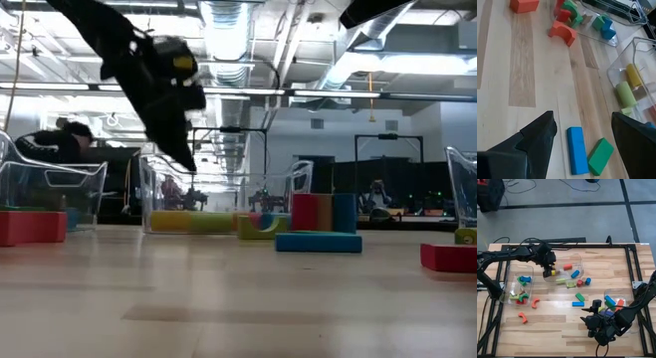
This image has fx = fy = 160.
The blue bar near [575, 149]: how far in front of the fingers, along the direction the hand points?
1) 7 cm
2) 19 cm
3) 12 cm
Answer:
3)
Which way, up or down in its own camera frame, should the end effector shift to point directly at the blue bar near [575, 149]?
1) down
2) up
Answer:
1)
